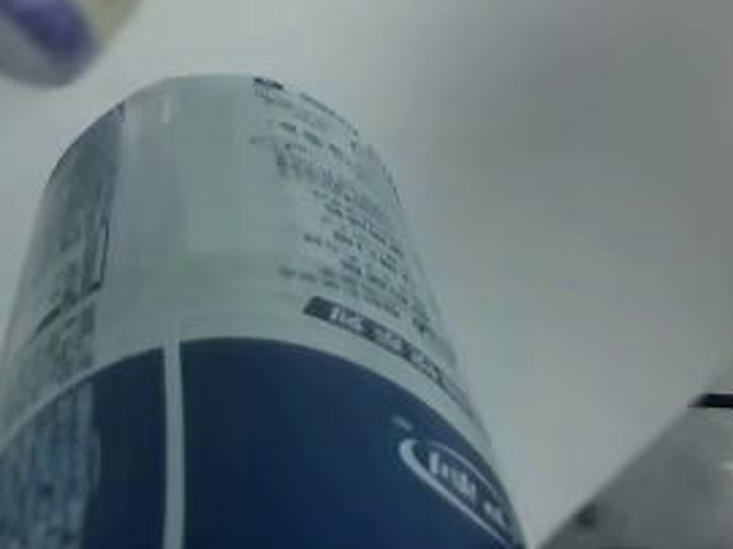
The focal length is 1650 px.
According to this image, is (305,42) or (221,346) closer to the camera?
(221,346)

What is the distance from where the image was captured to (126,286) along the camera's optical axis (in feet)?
0.442

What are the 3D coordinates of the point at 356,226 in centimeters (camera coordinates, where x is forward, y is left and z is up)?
(15.5, 0.1, 0.4)

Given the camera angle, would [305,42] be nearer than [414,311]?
No

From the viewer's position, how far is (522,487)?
0.406 m

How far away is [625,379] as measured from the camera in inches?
16.44

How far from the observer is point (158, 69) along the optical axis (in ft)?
1.135

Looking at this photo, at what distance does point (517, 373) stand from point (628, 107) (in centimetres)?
6.9

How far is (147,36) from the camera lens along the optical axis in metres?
0.343

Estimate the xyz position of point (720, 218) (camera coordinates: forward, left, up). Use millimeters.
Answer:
(426, -88, 14)

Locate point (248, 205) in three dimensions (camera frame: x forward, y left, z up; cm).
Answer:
(15.0, 1.1, 0.6)

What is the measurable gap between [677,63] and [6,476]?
320 mm

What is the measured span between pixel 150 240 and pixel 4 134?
7.75 inches

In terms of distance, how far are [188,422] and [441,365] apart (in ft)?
0.106

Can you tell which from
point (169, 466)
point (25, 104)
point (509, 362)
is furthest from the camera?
point (509, 362)

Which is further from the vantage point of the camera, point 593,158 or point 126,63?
point 593,158

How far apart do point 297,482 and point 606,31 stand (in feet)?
1.026

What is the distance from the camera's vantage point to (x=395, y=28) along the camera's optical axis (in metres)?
0.373

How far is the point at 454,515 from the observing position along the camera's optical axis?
0.110 m

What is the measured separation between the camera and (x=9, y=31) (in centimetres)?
27.4

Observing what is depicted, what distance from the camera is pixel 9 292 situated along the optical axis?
0.334 metres

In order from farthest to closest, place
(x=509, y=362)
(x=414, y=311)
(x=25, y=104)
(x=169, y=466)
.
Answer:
(x=509, y=362), (x=25, y=104), (x=414, y=311), (x=169, y=466)

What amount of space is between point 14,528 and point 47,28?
0.178 metres
